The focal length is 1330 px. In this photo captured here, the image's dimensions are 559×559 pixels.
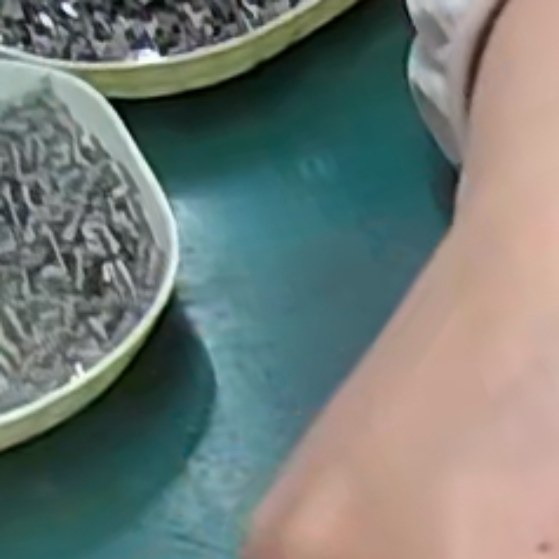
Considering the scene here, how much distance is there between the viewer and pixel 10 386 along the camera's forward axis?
0.909 ft

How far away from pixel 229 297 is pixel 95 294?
31 millimetres

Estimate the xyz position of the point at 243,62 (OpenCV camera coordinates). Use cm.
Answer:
(-0.9, -5.7, 35.6)

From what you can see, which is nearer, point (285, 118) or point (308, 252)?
point (308, 252)

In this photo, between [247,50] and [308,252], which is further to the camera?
[247,50]

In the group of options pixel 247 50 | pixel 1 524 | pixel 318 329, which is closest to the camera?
pixel 1 524

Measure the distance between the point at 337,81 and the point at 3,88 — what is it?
89 mm

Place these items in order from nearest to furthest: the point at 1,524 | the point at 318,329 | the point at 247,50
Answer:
1. the point at 1,524
2. the point at 318,329
3. the point at 247,50

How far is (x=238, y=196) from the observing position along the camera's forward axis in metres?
0.326

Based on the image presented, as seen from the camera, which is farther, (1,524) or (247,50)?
(247,50)

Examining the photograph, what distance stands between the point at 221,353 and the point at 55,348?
1.35 inches

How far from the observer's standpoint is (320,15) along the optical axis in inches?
14.50

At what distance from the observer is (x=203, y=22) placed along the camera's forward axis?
1.253 feet

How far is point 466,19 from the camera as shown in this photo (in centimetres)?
24.4

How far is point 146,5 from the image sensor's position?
1.252 feet

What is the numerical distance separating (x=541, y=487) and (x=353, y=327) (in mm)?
158

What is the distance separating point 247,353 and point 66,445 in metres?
0.044

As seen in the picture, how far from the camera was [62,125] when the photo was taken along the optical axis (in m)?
0.336

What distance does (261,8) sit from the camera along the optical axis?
38.0 centimetres

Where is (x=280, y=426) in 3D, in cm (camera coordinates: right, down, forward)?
(0.0, 3.0, 26.8)

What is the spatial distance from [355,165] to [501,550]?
0.217m

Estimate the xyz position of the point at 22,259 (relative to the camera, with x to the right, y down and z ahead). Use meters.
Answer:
(-0.056, -0.004, 0.301)

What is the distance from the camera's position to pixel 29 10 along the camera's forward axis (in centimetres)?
37.8
